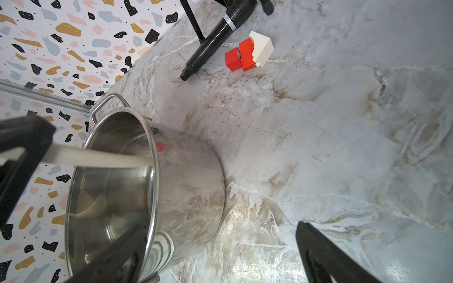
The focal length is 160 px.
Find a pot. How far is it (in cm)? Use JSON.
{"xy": [172, 193], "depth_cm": 19.2}
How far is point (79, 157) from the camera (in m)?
0.140
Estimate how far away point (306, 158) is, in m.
0.251
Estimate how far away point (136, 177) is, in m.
0.378
